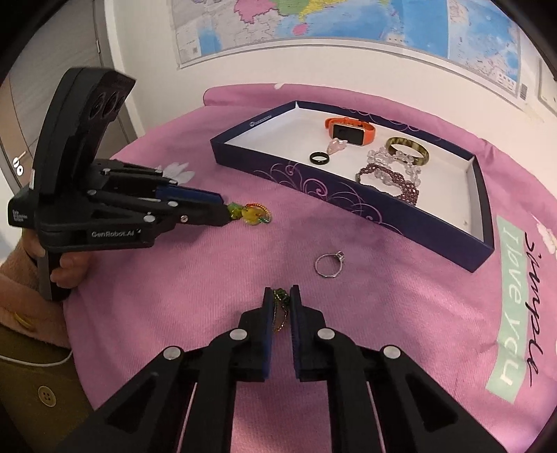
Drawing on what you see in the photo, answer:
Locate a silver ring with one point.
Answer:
(330, 264)

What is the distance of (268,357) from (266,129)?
293mm

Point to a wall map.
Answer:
(313,23)

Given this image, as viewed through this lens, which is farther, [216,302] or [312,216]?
[312,216]

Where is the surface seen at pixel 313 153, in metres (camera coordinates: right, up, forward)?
(0.039, 0.099, 0.225)

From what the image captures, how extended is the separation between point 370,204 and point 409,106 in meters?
0.278

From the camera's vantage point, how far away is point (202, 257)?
155mm

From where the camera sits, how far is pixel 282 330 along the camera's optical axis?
11.6 cm

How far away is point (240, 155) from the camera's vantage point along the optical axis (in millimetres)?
207

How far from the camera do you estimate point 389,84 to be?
0.260 metres

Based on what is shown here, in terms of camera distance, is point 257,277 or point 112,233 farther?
point 257,277

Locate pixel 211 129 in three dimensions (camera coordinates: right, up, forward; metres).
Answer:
(-0.121, 0.198, 0.329)

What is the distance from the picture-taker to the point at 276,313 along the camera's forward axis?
12.3 cm

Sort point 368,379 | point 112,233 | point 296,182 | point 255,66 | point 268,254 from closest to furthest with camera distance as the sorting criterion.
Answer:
point 368,379, point 112,233, point 268,254, point 296,182, point 255,66

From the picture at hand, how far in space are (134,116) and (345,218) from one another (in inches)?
58.40

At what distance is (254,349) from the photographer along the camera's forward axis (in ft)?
0.244

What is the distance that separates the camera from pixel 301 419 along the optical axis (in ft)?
0.267

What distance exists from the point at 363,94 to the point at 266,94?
221mm

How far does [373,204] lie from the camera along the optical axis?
0.489 ft

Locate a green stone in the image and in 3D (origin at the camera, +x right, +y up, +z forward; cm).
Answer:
(280, 307), at (0.1, -4.0, 12.6)
